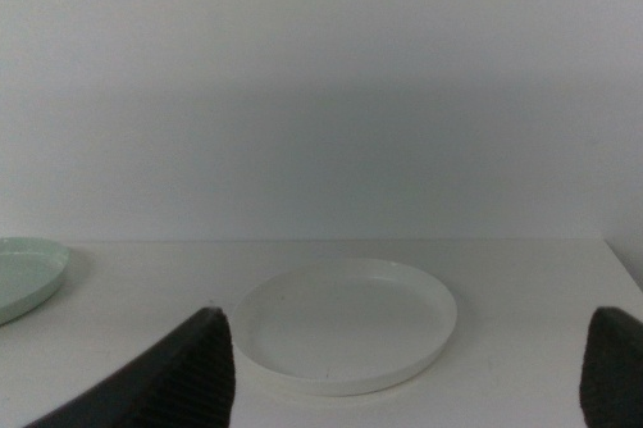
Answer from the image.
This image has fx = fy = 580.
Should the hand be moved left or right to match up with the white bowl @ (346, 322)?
Pretty sure it's left.
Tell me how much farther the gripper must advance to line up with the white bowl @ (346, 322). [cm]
Approx. 33.2 cm.
